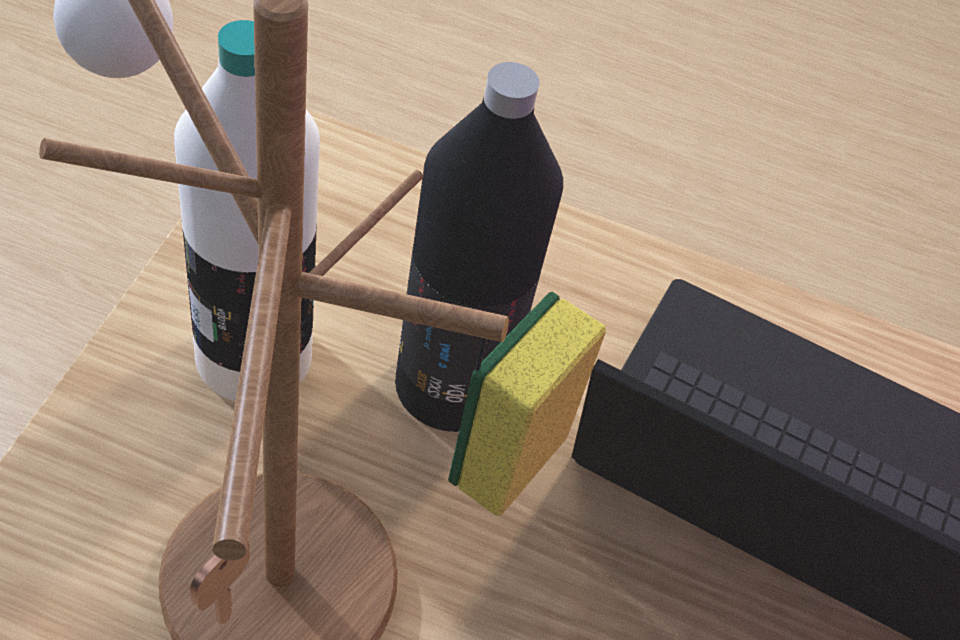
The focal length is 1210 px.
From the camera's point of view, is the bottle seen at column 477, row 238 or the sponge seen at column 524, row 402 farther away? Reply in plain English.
the bottle
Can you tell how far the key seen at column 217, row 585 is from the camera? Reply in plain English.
39.6 centimeters.
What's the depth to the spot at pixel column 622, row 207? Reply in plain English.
I'd estimate 219.8 centimeters.
